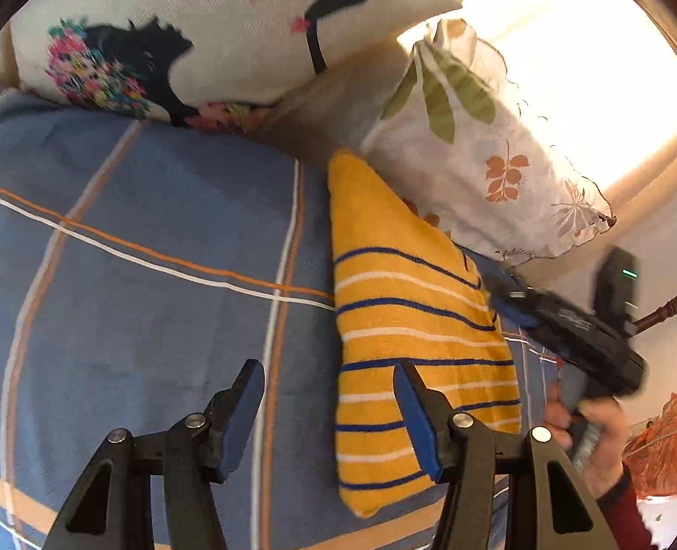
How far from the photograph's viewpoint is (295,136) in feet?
1.086

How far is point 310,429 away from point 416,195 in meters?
0.305

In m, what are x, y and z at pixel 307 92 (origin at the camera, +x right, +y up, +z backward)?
(-0.034, 0.211, -0.273)

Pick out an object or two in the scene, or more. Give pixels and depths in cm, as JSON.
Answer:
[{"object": "blue striped bed", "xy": [125, 267], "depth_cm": 15.2}]

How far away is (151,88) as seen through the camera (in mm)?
157

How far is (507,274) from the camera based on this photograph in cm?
50.5

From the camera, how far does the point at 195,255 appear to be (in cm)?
18.7

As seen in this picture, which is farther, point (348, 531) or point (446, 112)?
point (446, 112)

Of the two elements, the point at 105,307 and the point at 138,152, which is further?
the point at 138,152

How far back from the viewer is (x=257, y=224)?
0.226 meters

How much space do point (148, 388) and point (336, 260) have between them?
0.537 feet

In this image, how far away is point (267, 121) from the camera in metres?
0.308

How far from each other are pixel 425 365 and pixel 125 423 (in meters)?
0.205

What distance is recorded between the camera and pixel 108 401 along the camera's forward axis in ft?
0.367

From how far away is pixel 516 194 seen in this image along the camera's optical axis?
310mm

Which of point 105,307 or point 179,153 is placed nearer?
point 105,307

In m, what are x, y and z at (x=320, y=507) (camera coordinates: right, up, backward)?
(-0.012, -0.166, -0.149)

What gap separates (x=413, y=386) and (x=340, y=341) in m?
0.131
